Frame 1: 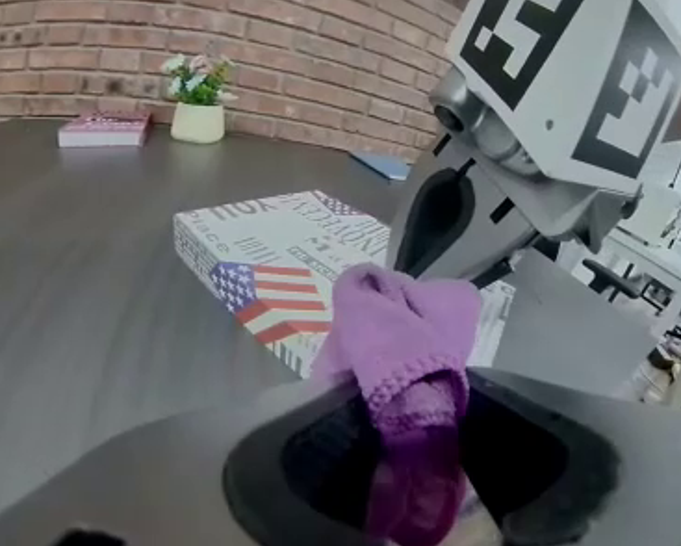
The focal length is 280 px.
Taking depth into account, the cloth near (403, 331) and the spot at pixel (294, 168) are fifty centimetres apart.
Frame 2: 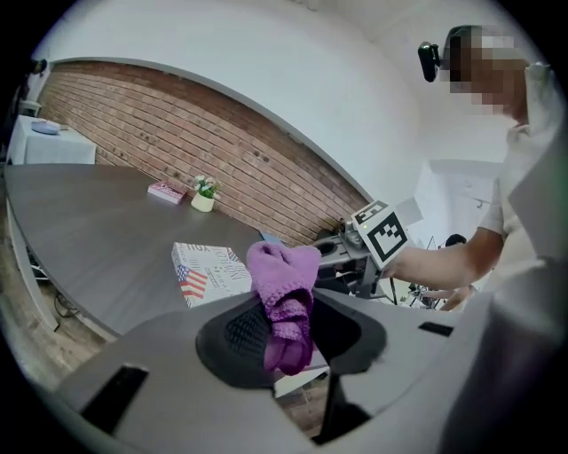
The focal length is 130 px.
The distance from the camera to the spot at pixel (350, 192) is one hundred seven centimetres.
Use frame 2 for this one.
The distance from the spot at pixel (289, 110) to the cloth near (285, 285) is ninety centimetres.
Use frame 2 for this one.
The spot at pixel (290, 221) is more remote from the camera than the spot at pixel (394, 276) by seventy-eight centimetres.
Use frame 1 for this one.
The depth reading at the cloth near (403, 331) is ten centimetres.
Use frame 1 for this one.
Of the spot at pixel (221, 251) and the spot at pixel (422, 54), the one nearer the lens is the spot at pixel (221, 251).
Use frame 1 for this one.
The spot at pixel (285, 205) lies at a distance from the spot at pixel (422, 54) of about seventy-three centimetres.
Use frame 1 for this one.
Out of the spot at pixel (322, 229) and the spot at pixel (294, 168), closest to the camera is the spot at pixel (322, 229).
